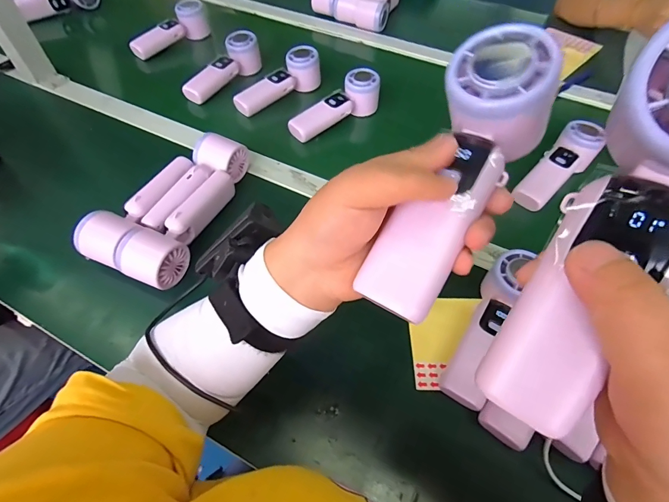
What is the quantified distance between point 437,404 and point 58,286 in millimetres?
466

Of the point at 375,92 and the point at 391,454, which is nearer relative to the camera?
the point at 391,454

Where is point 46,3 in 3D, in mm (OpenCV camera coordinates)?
(-603, -518, 766)

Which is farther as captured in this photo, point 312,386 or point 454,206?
point 312,386

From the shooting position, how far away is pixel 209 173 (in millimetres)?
472

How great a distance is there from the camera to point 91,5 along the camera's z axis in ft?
2.73

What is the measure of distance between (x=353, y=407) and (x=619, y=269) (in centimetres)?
40.2

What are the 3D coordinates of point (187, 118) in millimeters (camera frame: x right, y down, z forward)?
(-368, -331, 915)

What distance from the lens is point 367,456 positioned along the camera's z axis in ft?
1.49

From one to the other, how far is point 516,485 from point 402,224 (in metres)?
0.36

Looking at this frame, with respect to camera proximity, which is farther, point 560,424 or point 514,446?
point 514,446

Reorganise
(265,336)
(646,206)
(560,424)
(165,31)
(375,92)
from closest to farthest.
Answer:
(646,206), (560,424), (265,336), (375,92), (165,31)

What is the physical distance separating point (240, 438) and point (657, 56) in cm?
47.0

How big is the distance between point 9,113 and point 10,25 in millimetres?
137

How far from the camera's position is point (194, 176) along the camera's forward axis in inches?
18.15

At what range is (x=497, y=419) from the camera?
324mm

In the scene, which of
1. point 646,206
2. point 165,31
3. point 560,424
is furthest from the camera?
point 165,31

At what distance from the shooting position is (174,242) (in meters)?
0.40

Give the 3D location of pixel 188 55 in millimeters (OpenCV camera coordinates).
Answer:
(-311, -418, 783)

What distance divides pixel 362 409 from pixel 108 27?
3.353ft

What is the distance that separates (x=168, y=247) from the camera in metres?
0.39

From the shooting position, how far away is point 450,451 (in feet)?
1.40

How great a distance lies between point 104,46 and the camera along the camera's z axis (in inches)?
34.72
